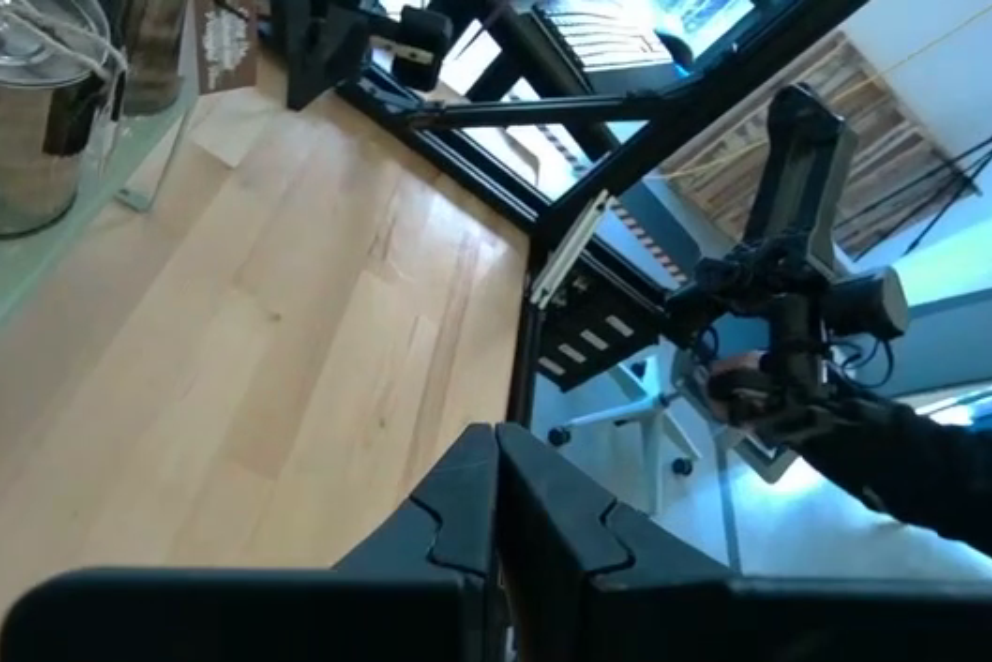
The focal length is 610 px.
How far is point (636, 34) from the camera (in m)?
1.14
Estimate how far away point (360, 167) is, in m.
0.64
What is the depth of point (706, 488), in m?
2.23
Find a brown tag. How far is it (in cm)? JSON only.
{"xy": [237, 30], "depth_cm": 30.6}
